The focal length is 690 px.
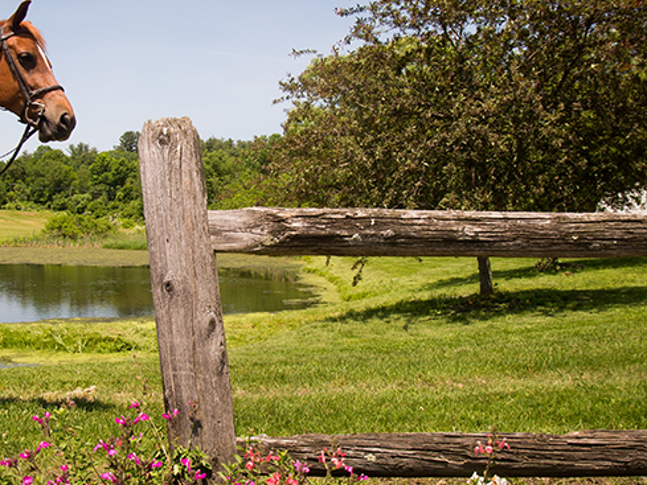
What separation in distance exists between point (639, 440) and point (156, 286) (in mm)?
2315

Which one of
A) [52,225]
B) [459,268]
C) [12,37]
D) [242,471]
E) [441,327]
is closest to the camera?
[242,471]

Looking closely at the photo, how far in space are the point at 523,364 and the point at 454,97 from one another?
6.76 m

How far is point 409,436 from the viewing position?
10.3 ft

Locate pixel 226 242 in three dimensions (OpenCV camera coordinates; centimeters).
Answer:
(-42, 0, 293)

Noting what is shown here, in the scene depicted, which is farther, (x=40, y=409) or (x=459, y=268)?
(x=459, y=268)

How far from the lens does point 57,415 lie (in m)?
2.80

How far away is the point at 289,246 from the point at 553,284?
52.8ft

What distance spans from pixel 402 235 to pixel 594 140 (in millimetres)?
12810

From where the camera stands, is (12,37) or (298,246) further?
(12,37)

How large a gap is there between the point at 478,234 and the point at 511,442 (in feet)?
3.11

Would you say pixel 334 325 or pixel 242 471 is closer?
pixel 242 471

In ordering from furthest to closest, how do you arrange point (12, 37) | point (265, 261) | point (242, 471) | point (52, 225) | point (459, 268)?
point (52, 225) → point (265, 261) → point (459, 268) → point (12, 37) → point (242, 471)

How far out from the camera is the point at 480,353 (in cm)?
977

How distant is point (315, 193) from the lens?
15.5 meters

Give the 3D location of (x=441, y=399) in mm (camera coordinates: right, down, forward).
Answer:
(1095, 1481, 6676)

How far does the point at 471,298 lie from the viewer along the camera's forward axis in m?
15.7

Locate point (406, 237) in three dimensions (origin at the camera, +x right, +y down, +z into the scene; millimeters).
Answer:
(364, -27, 3098)

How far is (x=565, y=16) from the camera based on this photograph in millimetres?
13723

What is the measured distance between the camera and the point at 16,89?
507cm

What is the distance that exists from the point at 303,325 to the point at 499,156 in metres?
5.16

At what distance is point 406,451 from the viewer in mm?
3132

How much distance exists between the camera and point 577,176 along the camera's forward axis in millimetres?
14801
